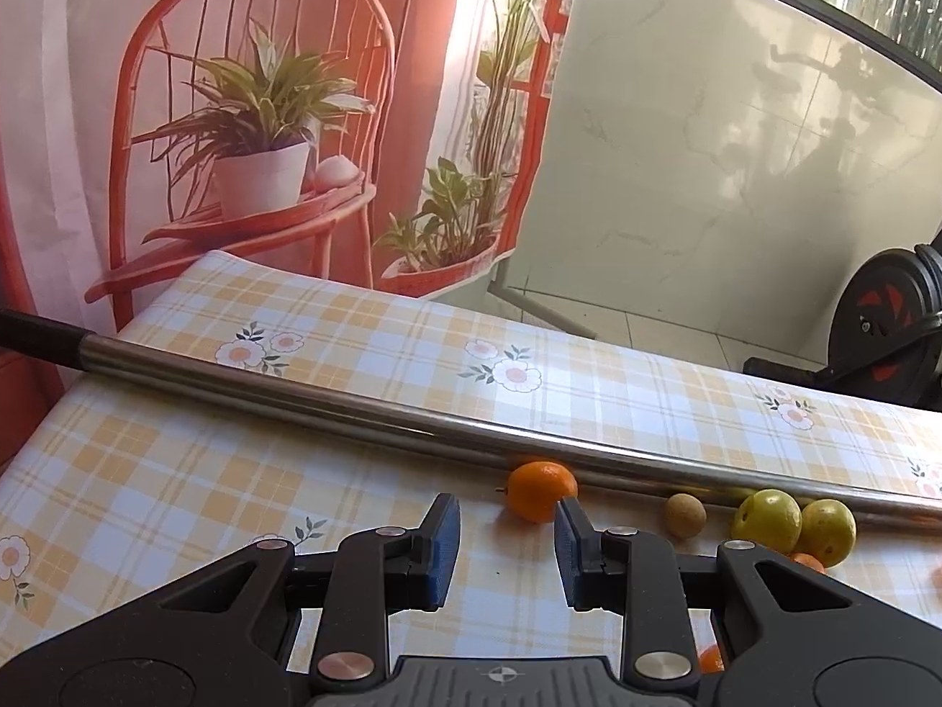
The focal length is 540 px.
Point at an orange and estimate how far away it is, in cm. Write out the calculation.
Location: (540, 489)
Edge pixels: (513, 514), (562, 465)
Apparent size = sqrt((562 - 513)**2 + (514 - 465)**2) = 69 px
True size ~ 3.9 cm
Distance from the camera = focal length * true size / apparent size = 540 * 3.9 / 69 = 30.5 cm
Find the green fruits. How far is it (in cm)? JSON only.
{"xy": [768, 520], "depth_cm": 29.1}
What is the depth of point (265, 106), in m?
0.524
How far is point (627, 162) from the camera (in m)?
1.247
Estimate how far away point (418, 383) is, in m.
0.386
